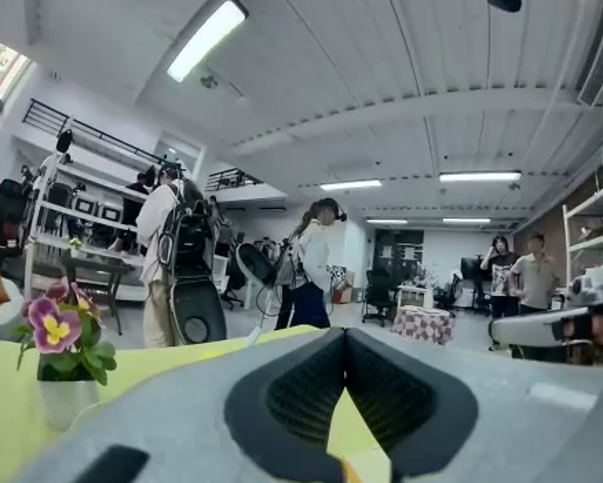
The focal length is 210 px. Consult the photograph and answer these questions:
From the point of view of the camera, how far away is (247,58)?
178.4 cm

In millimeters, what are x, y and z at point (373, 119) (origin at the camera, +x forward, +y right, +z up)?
(2129, 815, 1469)

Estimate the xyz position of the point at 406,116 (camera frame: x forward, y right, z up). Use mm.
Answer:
(1901, 1140, 1426)

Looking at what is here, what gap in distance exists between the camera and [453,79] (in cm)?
135.9

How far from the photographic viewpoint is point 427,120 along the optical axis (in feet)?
6.694

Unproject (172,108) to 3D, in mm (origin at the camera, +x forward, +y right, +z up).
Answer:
(2790, -2134, 2038)

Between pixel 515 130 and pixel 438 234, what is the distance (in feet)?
10.966

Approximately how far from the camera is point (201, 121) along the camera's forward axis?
3113 mm

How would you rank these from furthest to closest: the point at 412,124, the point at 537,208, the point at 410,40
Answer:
the point at 537,208 → the point at 412,124 → the point at 410,40

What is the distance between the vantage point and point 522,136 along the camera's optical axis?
5.219 feet

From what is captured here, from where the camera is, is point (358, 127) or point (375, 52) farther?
point (358, 127)

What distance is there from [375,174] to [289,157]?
1.713 metres

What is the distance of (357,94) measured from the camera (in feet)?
6.556

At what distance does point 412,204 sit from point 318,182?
2445 mm

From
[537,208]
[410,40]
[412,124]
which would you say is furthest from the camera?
[537,208]

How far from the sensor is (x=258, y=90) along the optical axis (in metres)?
2.256

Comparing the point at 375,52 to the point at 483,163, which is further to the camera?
the point at 483,163

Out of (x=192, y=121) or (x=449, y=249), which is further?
(x=449, y=249)

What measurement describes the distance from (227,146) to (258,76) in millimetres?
1974

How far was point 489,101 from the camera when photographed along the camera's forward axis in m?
1.288

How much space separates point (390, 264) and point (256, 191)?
3.967 m

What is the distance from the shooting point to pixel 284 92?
7.332ft

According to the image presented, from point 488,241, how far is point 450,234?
105.3 cm
